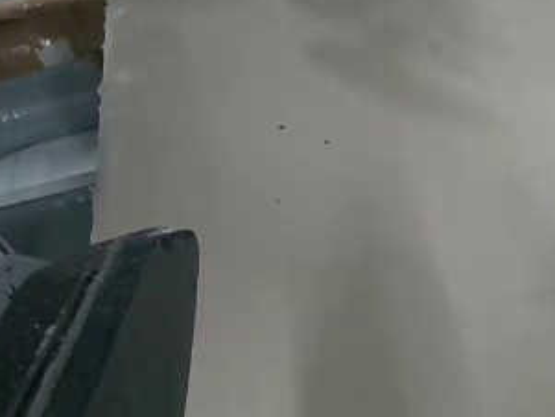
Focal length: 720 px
Prompt: For this image, is the point at (539, 338) less than 30 centimetres away from the camera?
Response: yes

Prompt: What's the distance from my viewpoint to the point at (329, 109)?
Response: 19.8 centimetres

Prompt: So how far away from us is the point at (347, 50) in this picture?
Response: 22.1 centimetres

Prompt: need distance the point at (89, 371) to the point at (329, 109)
Response: 14.2 centimetres

Prompt: Which is more close to camera, the point at (347, 172) or the point at (430, 274)?
Response: the point at (430, 274)

Prompt: What's the distance to the point at (391, 168) from the camera position?
Response: 17.3 centimetres

